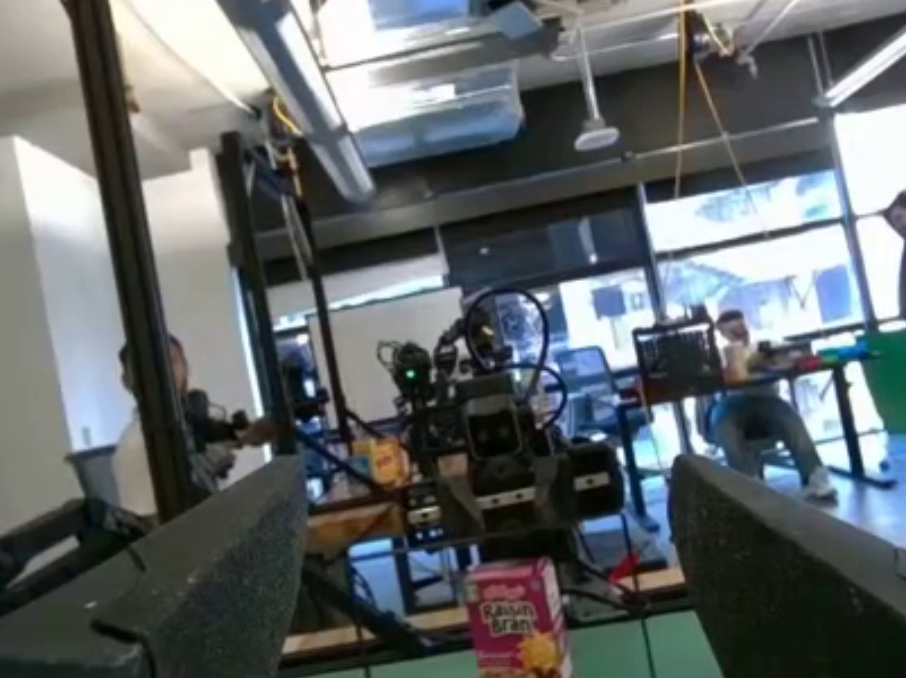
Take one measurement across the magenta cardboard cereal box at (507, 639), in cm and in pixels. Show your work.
True size ≈ 8.0 cm
Edges: (475, 645), (564, 631)
Size in the image = √((564 - 475)² + (645 - 631)²) = 90 px
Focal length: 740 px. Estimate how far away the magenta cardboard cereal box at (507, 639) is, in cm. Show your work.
Distance from the camera = focal length · true size / size in the image = 740 · 8.0 / 90 = 65.8 cm
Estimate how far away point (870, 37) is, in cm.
462.8
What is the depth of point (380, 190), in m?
4.699
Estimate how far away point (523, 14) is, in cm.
346.4
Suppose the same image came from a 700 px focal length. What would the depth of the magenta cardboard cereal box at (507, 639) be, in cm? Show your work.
Distance from the camera = focal length · true size / size in the image = 700 · 8.0 / 90 = 62.2 cm
